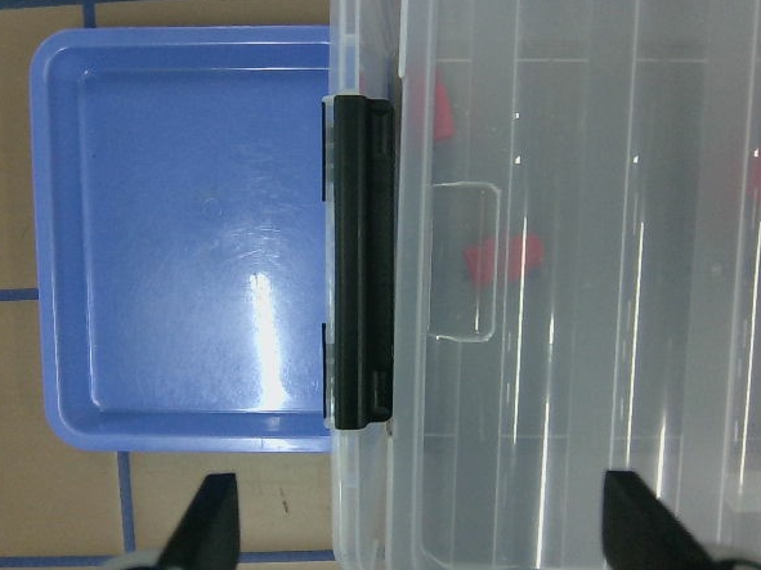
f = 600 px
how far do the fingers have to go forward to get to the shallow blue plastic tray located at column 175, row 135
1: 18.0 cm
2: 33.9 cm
2
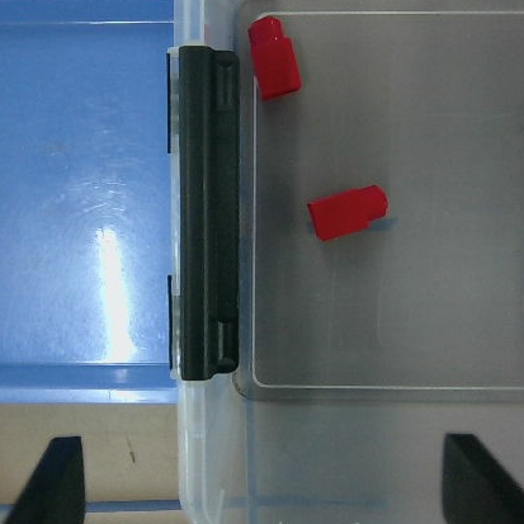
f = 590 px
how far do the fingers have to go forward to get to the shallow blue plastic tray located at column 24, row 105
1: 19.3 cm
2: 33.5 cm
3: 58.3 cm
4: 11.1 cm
2
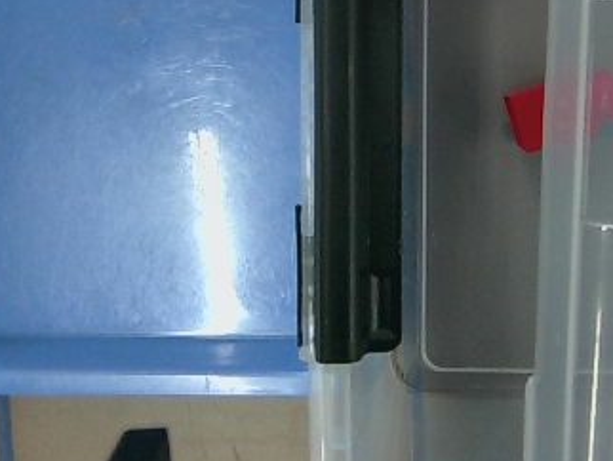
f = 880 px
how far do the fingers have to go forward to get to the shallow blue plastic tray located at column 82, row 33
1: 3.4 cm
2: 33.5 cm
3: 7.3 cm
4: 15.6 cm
2
